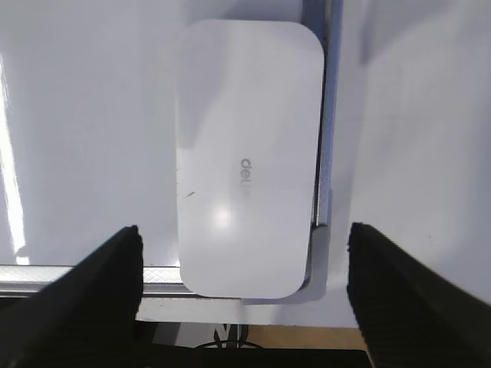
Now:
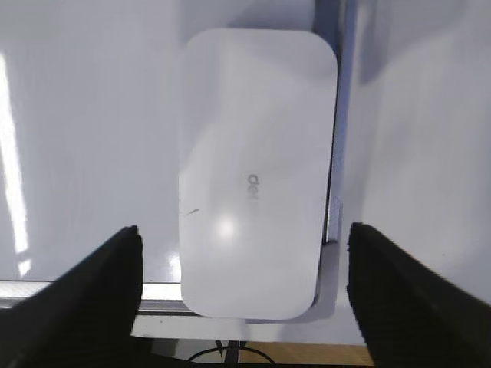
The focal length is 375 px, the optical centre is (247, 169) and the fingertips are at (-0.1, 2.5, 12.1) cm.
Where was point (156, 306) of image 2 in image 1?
[157, 288]
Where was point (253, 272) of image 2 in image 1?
[247, 253]
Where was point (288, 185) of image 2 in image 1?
[278, 169]
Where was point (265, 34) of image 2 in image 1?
[256, 26]
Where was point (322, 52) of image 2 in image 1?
[309, 44]
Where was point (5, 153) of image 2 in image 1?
[4, 154]
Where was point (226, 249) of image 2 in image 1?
[222, 233]
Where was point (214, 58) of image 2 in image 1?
[209, 48]
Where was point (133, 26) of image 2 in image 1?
[131, 20]
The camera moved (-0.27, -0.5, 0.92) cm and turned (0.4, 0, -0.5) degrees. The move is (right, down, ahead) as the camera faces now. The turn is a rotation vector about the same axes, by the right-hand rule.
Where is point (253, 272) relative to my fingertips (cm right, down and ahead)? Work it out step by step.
Match in image 1: (247, 253)
Lens distortion: small
Corrected for the turn = (247, 253) rotated by (-0.4, 0, 0.5) degrees = (246, 256)
Parallax in y = 256 - 272 = -16 px
Pixels from centre = 256 - 169 = 87 px
Depth = (focal length · move down - pixels from centre · move ahead) / parallax = (375 · (-0.5) - 87 · 0.92) / (-16) = (-187.5 - 80.04) / (-16) = -267.54 / (-16) = 16.7 cm
Right of the camera = (x - centre x) · depth / focal length = (253 - 247) · 16.7 / 375 = 0.3 cm
Down from the camera = (y - centre y) · depth / focal length = (272 - 169) · 16.7 / 375 = 4.6 cm
Offset = (right, down, depth) - fingertips = (0.3, 4.6, 16.7) - (-0.1, 2.5, 12.1) = (0.4, 2.1, 4.6) cm
Is that point where the fingertips would close? no
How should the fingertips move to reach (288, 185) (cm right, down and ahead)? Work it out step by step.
Match in image 1: (278, 169)
Lens distortion: small
Corrected for the turn = (278, 169) rotated by (-0.4, 0, 0.5) degrees = (278, 172)
Parallax in y = 172 - 185 = -13 px
Pixels from centre = 172 - 169 = 3 px
Depth = (focal length · move down - pixels from centre · move ahead) / parallax = (375 · (-0.5) - 3 · 0.92) / (-13) = (-187.5 - 2.76) / (-13) = -190.26 / (-13) = 14.6 cm
Right of the camera = (x - centre x) · depth / focal length = (288 - 247) · 14.6 / 375 = 1.6 cm
Down from the camera = (y - centre y) · depth / focal length = (185 - 169) · 14.6 / 375 = 0.6 cm
Offset = (right, down, depth) - fingertips = (1.6, 0.6, 14.6) - (-0.1, 2.5, 12.1) = (1.7, -1.9, 2.5) cm
Is that point where the fingertips would close? no
